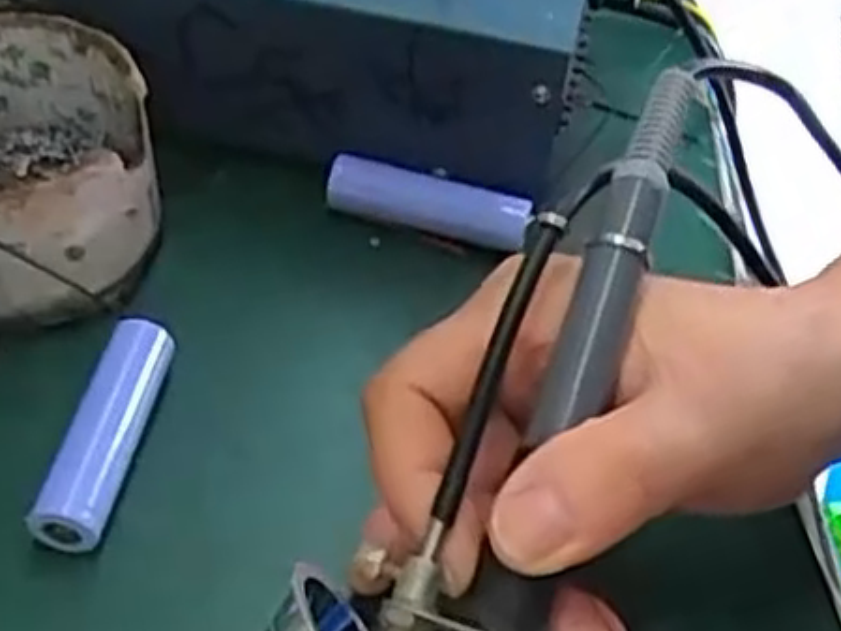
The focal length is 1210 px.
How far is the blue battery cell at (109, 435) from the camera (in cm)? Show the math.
Edges: (156, 322), (52, 550)
Real span ≈ 6.7 cm
Span in the image = sqrt((156 - 52)^2 + (550 - 322)^2) = 251 px
Distance from the camera = focal length * real span / span in the image = 1210 * 6.7 / 251 = 32.3 cm
